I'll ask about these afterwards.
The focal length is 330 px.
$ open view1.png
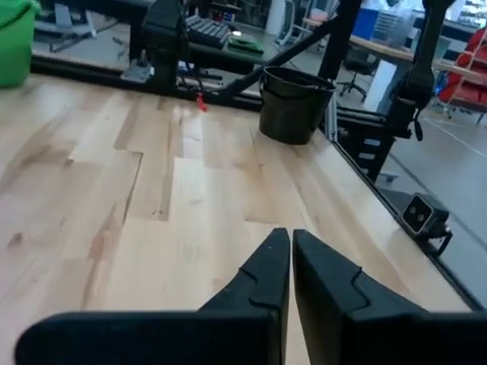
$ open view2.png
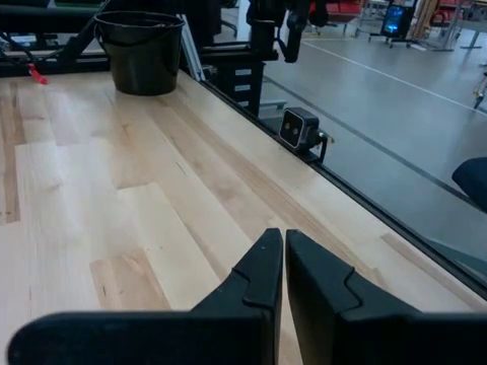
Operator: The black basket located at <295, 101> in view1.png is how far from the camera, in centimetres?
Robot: ~61.3 cm
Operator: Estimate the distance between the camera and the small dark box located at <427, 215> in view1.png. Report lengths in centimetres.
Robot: ~42.3 cm
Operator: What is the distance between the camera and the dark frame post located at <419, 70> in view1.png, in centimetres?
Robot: ~80.1 cm
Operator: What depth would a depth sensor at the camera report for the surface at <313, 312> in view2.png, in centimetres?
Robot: ~7.4 cm
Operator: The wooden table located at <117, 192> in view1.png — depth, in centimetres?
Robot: ~38.2 cm
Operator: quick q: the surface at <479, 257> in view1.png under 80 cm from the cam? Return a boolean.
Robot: False
